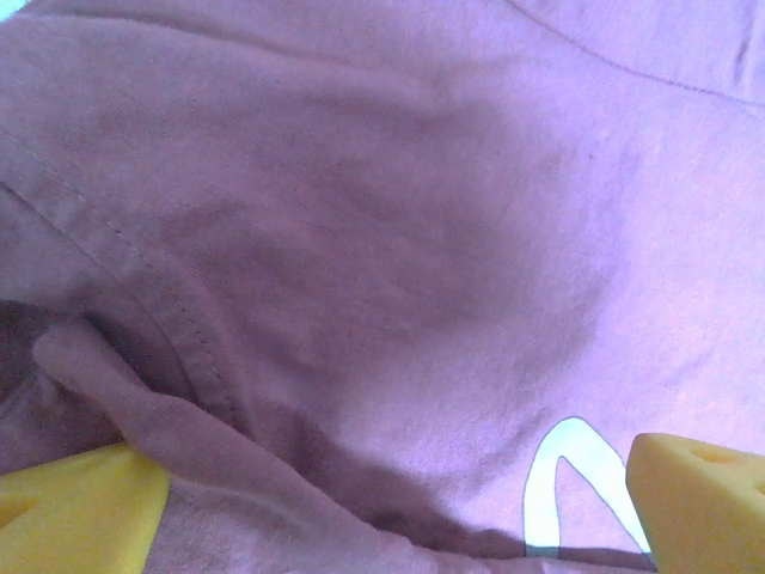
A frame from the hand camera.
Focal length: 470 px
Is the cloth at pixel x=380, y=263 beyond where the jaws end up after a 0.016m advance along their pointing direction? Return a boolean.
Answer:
true
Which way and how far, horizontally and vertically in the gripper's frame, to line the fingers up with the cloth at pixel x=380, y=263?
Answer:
left by 0.003m / up by 0.027m
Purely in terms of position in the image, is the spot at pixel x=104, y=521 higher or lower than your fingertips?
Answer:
lower
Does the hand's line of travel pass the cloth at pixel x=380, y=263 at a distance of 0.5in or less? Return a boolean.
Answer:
false
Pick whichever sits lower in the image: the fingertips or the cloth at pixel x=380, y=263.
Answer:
the fingertips
